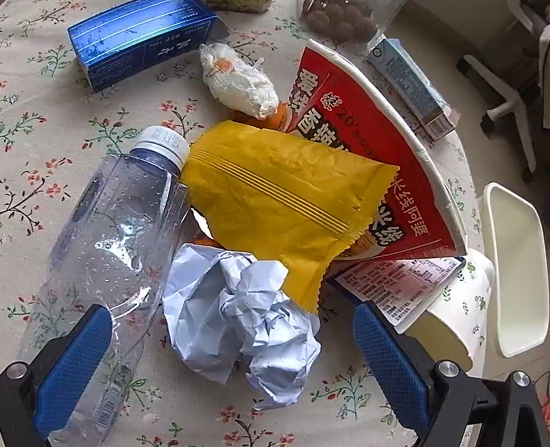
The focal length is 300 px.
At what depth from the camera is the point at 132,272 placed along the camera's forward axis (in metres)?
0.127

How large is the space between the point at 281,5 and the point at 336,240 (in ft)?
0.980

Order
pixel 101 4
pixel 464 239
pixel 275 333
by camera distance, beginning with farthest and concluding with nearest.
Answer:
pixel 101 4 → pixel 464 239 → pixel 275 333

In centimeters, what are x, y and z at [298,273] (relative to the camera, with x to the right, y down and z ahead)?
(1.1, 2.3, 13.9)

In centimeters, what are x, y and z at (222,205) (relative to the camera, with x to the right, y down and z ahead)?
(-2.8, -1.0, 15.8)

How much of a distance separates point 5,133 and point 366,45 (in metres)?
0.366

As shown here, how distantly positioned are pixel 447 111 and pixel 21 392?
15.03 inches

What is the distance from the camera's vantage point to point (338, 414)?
6.96 inches

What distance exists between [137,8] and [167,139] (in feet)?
0.421

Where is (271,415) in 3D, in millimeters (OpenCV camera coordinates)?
(2, 121, 163)

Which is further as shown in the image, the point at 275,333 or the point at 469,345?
the point at 469,345

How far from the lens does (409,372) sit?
0.237 feet

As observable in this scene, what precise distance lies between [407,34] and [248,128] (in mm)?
1134

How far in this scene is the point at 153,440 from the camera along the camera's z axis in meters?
0.135

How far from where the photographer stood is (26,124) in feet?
0.516

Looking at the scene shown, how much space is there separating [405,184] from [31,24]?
35.4 centimetres

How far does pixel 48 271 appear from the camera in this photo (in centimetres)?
14.1

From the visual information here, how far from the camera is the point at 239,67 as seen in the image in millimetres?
192

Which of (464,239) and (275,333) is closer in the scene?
(275,333)

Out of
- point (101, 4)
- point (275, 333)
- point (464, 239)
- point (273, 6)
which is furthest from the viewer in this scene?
point (273, 6)

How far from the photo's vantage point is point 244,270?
126mm

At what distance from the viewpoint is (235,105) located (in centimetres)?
19.4
